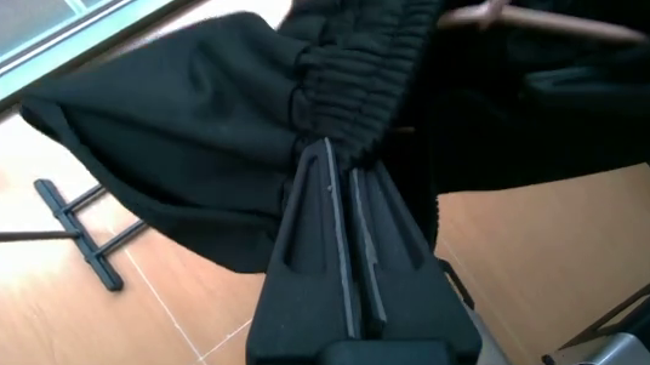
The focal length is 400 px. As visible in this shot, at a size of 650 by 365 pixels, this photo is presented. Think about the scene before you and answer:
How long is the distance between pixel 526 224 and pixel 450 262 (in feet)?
1.003

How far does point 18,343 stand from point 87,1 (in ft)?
3.321

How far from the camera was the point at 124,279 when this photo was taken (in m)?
1.142

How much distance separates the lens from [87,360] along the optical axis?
109.5cm

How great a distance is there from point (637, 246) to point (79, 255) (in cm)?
182.2

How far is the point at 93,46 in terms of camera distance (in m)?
1.170

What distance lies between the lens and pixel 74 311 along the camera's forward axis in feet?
3.635

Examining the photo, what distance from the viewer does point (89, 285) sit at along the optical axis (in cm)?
112.3

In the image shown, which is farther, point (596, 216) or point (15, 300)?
point (596, 216)

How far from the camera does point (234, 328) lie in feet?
3.852

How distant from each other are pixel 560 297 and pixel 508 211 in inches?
12.81

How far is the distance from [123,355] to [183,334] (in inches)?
6.85

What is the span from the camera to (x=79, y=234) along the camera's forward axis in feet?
3.625

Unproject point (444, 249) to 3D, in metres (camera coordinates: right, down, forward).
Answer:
(0.389, 0.217, 1.315)

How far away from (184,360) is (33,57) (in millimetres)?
1003

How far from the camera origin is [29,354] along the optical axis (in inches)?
42.30

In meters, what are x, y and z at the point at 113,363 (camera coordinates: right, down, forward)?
(-0.599, 0.512, 1.105)

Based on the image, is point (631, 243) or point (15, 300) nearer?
point (15, 300)

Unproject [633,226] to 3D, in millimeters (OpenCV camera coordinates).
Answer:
(1080, 152, 1423)

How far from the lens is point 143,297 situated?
1.143m
